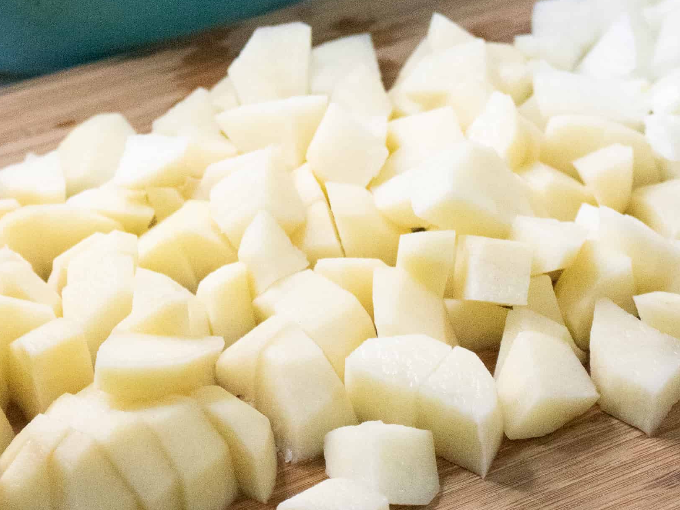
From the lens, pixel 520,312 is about 43.6 centimetres away.
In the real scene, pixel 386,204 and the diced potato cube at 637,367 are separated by 7.5 centimetres, point to point.
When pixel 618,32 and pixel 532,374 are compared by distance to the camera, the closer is pixel 532,374.
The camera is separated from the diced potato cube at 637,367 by 41.8 centimetres.
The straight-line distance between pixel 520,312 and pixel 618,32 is 11.0 centimetres.
